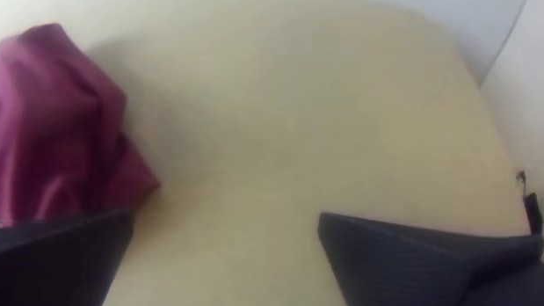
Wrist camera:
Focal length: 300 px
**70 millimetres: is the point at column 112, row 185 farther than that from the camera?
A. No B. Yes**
B.

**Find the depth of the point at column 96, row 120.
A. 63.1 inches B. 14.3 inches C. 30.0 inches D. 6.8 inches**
D.

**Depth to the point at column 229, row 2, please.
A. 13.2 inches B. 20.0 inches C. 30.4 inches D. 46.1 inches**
A.

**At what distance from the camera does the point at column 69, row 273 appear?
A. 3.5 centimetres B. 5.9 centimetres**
B.

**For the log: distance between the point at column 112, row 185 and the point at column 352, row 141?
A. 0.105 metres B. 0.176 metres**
B.

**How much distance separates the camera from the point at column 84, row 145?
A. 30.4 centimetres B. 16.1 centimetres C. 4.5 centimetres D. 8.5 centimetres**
B.

